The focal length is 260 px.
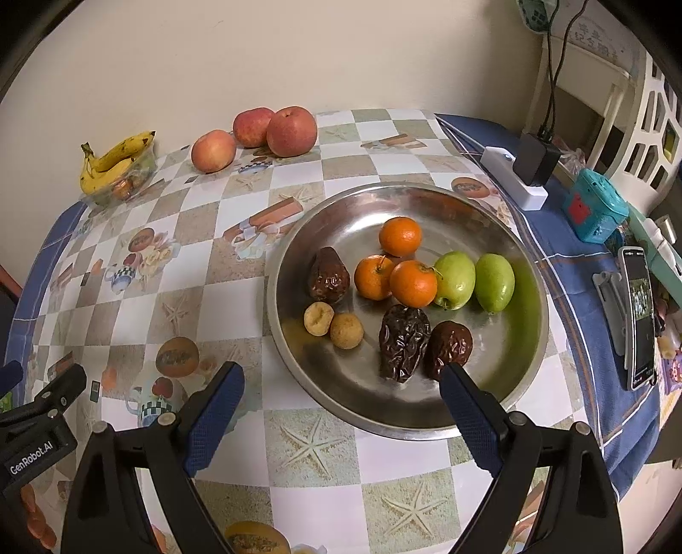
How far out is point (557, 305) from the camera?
0.200m

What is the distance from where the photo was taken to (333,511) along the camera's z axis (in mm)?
137

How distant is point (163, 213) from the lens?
0.997ft

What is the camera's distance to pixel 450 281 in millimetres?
187

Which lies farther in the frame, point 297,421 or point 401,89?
point 401,89

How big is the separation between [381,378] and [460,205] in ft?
0.610

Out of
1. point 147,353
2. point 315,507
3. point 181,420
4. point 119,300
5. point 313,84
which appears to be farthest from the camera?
point 313,84

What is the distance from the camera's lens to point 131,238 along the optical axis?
0.291 metres

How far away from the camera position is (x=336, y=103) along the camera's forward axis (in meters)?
0.410

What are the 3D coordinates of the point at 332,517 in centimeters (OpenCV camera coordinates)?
(-0.5, 15.9, 13.4)

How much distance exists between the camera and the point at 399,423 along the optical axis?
0.147 meters

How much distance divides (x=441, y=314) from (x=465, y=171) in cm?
21.4

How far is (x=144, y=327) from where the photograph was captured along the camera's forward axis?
0.220m

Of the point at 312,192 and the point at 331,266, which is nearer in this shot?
the point at 331,266

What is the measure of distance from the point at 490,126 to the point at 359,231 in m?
0.457

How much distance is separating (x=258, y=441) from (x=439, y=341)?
15.2 cm

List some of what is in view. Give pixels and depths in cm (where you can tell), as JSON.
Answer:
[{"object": "stand", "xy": [611, 311]}, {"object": "teal box", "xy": [595, 204]}, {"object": "black plug", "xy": [533, 170], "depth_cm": 23.6}, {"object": "steel plate", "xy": [426, 212], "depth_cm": 25.4}]

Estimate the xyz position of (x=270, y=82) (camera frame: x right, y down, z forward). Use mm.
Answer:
(-127, -389, 353)
